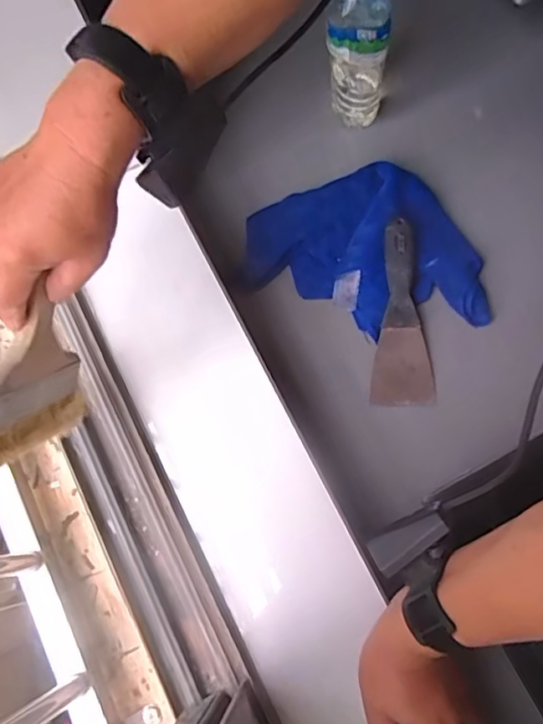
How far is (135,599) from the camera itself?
0.517 metres

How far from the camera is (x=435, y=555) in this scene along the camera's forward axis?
1.302ft

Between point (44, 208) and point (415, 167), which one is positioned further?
point (415, 167)

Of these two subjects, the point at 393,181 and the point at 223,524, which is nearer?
the point at 223,524

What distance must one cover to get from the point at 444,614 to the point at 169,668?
0.863 ft

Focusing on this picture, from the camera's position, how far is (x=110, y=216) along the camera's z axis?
346 mm

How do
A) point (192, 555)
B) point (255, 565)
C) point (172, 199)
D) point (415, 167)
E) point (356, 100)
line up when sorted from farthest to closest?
point (415, 167), point (356, 100), point (255, 565), point (192, 555), point (172, 199)

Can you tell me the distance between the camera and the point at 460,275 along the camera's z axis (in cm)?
61.4

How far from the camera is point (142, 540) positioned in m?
0.521

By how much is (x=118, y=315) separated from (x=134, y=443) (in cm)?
12.4

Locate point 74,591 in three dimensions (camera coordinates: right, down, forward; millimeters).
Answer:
(-186, 219, 539)

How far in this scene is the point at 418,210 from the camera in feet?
2.105

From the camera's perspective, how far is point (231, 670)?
0.469 m

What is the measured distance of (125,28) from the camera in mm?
312

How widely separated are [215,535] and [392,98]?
1.886ft

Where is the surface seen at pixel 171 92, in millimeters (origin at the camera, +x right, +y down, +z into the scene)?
(-63, -171, 358)

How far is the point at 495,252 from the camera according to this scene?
79.0 cm

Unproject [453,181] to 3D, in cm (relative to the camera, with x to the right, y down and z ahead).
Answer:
(25.7, -25.3, 76.3)

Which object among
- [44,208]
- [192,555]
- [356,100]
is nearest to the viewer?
[44,208]

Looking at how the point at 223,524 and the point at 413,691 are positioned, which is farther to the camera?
the point at 223,524

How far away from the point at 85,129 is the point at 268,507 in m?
0.417

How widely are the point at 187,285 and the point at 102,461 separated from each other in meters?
0.190

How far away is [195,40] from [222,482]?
417mm
